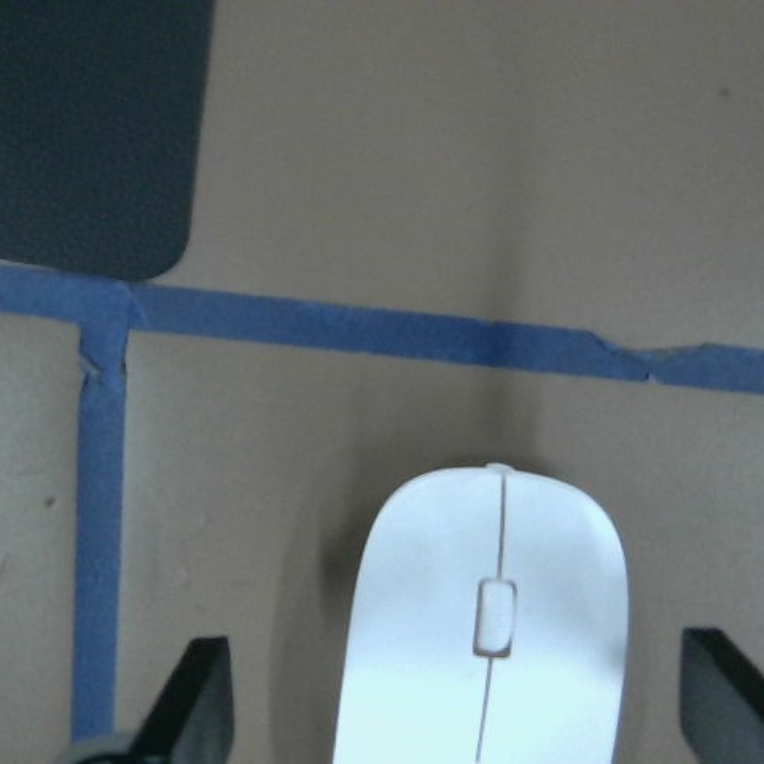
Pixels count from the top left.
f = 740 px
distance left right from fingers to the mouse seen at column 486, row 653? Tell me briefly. Looks like 0.6cm to the right.
